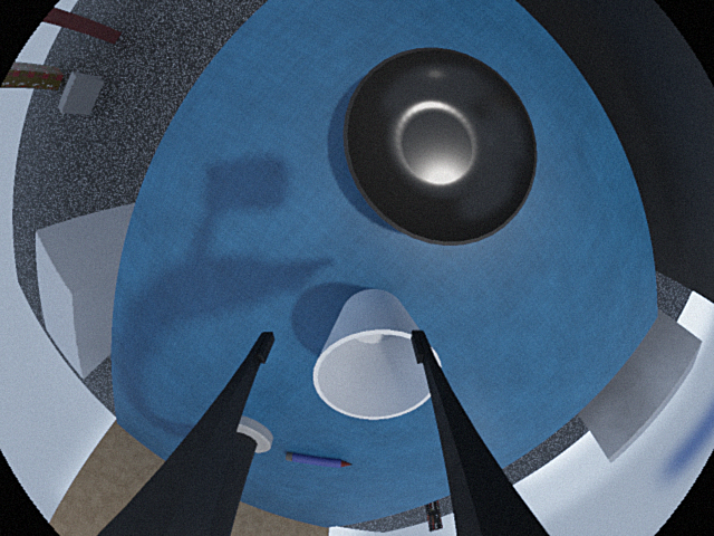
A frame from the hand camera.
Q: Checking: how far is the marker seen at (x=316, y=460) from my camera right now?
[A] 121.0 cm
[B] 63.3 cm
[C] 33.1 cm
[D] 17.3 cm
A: C
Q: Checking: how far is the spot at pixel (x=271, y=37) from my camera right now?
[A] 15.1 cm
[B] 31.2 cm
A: A
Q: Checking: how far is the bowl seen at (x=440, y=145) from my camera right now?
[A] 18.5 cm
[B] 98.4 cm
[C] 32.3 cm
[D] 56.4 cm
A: A
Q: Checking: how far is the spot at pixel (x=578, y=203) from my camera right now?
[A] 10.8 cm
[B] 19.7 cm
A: B
